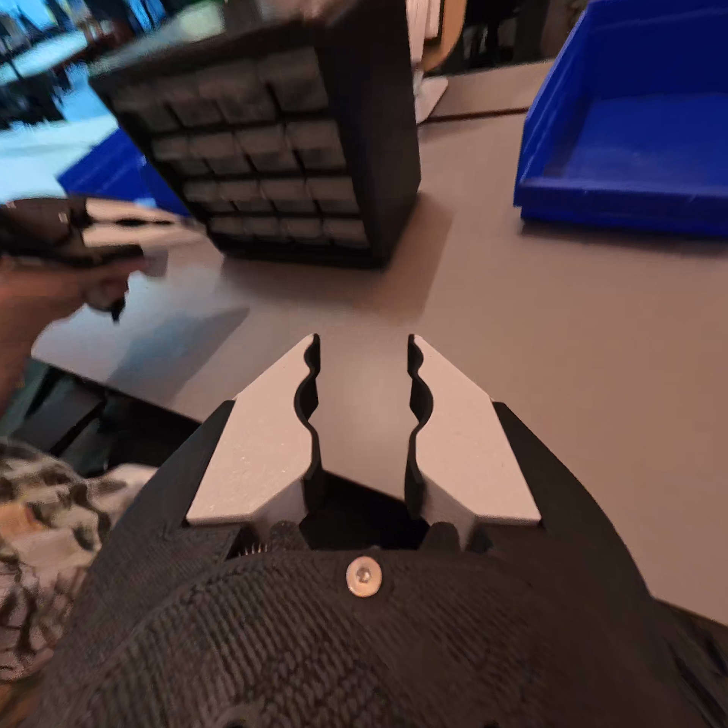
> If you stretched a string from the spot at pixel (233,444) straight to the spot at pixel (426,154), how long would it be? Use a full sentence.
The spot at pixel (233,444) and the spot at pixel (426,154) are 540 millimeters apart.
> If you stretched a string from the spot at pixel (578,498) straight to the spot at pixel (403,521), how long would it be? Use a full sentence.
The spot at pixel (578,498) and the spot at pixel (403,521) are 213 millimeters apart.
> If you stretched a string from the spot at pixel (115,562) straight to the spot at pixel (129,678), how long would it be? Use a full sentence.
The spot at pixel (115,562) and the spot at pixel (129,678) are 21 millimeters apart.
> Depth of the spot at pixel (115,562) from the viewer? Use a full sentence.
From the viewpoint of this photo, the spot at pixel (115,562) is 55 millimeters away.
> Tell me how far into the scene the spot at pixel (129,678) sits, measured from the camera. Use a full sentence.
From the viewpoint of this photo, the spot at pixel (129,678) is 40 millimeters away.
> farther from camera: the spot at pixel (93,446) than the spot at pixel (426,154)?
no
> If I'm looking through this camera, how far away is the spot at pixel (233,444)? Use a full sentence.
As far as I can tell, the spot at pixel (233,444) is 78 millimeters from the camera.
